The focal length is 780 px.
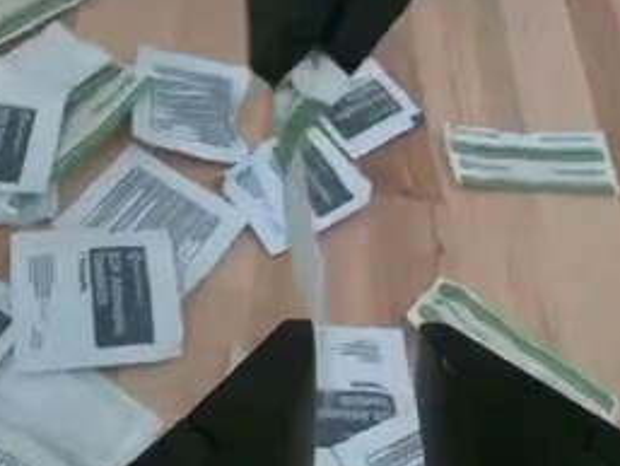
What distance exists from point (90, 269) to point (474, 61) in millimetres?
218

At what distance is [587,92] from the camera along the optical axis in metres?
0.400

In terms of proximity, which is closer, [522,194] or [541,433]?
[541,433]

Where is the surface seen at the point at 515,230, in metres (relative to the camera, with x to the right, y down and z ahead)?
(0.087, -0.001, 0.336)

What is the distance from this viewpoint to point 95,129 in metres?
0.304

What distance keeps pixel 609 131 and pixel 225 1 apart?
0.643ft

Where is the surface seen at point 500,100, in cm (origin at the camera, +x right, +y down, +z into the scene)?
(9.2, -6.4, 38.0)

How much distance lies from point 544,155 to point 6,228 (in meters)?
0.235

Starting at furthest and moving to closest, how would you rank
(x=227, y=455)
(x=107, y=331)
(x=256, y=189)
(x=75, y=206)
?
1. (x=256, y=189)
2. (x=75, y=206)
3. (x=107, y=331)
4. (x=227, y=455)

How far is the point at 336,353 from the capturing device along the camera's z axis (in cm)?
28.2

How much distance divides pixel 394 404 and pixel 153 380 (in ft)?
0.273

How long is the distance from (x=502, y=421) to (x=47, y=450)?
19.4 centimetres

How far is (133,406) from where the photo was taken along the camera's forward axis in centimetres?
25.3

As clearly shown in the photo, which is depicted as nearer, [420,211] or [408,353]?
[408,353]

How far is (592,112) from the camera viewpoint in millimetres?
392

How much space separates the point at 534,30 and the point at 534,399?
368mm

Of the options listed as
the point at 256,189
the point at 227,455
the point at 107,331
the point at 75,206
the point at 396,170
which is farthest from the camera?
the point at 396,170

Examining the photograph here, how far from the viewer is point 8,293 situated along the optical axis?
0.855ft

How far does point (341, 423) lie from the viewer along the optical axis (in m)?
0.268

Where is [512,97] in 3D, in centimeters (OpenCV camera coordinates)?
(9.8, -6.6, 38.2)

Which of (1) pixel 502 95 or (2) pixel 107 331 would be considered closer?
(2) pixel 107 331

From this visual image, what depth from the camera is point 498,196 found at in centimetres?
34.4

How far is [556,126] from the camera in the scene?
0.379 meters
